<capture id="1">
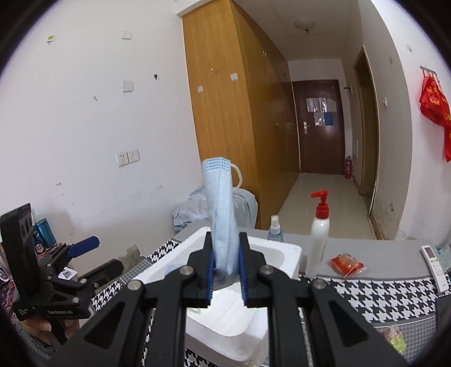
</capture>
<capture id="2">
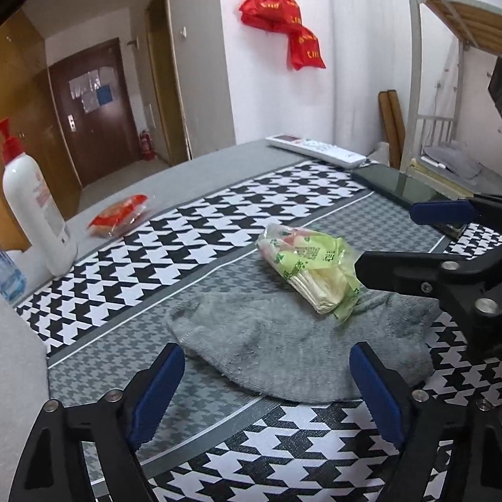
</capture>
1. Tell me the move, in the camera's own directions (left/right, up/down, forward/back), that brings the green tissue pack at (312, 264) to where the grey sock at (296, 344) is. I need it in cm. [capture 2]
1.1 cm left / 4.8 cm down / 0.8 cm back
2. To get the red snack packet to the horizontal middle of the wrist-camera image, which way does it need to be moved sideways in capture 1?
left
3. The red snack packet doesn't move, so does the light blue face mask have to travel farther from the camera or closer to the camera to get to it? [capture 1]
farther
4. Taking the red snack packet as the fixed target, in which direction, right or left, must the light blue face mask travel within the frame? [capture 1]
right
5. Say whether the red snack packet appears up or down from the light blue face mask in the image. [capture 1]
down
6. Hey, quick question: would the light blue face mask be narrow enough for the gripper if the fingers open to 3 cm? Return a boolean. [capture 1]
true
